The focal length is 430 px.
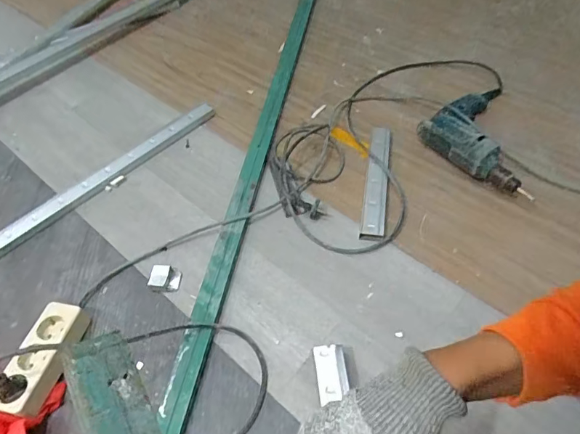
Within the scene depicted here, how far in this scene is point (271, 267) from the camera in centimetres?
70.3

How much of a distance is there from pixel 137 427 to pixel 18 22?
4.827ft

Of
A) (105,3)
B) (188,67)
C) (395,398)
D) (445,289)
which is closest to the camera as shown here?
(395,398)

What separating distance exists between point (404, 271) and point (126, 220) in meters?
0.51

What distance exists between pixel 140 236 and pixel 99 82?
0.51 meters

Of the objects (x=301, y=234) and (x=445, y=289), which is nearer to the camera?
(x=445, y=289)

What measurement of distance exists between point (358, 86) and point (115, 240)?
25.03 inches

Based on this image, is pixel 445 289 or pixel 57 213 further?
pixel 57 213

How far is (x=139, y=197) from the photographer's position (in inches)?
32.37

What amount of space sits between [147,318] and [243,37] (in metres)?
0.80

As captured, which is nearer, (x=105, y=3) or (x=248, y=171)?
(x=248, y=171)

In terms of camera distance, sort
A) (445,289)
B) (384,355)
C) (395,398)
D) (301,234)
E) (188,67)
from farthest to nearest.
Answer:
(188,67) > (301,234) > (445,289) > (384,355) > (395,398)

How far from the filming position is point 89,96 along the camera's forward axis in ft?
3.37

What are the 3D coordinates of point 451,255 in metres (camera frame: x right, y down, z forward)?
(0.265, 0.064, 0.699)

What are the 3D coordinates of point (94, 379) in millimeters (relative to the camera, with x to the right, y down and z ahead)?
(-123, 102, 269)

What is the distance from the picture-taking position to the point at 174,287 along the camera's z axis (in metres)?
0.69

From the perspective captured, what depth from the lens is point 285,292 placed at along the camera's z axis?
674mm

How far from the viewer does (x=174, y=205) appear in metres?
0.81

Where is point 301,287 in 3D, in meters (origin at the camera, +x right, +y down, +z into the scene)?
(0.018, 0.111, 0.679)

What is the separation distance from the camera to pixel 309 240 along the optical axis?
728mm

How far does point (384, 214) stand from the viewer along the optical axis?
0.74 meters

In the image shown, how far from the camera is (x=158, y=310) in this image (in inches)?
26.56

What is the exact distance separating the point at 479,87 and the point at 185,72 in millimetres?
691
